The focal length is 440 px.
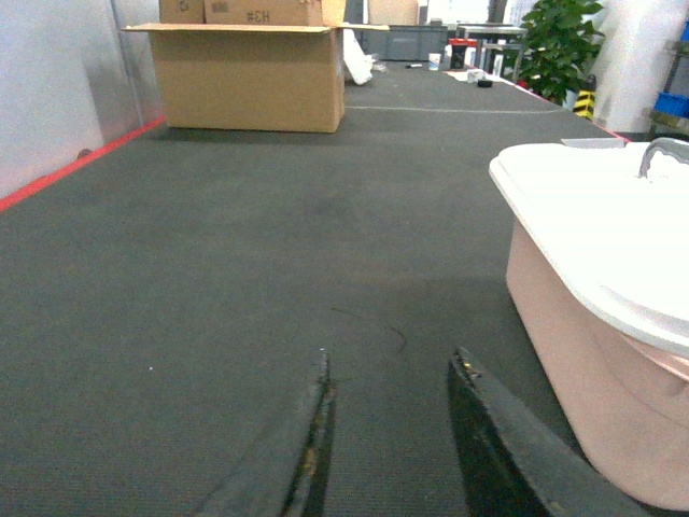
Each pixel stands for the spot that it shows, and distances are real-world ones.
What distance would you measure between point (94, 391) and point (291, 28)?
87.0cm

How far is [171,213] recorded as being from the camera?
0.699 metres

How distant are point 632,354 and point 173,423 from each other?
0.324 metres

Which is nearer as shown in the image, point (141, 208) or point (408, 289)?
point (408, 289)

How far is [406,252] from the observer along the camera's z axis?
1.936 ft

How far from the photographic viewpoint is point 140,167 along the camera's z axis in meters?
0.894

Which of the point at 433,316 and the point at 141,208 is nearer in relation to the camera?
the point at 433,316

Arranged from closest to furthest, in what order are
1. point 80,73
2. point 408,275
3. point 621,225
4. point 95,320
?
point 621,225 → point 95,320 → point 408,275 → point 80,73

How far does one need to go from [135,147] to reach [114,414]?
0.853m

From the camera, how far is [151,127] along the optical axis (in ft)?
3.903

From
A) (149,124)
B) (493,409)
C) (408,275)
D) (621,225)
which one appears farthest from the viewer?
(149,124)

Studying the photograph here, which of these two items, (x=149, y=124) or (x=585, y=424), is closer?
(x=585, y=424)

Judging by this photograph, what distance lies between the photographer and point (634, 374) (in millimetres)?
242

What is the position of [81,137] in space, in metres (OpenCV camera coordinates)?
(-0.617, -0.298, 0.981)

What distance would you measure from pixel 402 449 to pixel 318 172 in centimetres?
65.1

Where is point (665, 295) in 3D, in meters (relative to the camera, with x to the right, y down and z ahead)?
(0.161, 0.014, 0.223)

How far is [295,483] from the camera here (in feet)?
0.212

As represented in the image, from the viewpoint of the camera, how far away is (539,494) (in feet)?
0.198

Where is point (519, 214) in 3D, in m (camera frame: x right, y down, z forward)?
(0.130, -0.042, 0.342)

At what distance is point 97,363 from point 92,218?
1.215 ft

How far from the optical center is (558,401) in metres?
0.362

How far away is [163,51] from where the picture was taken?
3.512 feet

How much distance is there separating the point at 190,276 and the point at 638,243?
1.511 feet
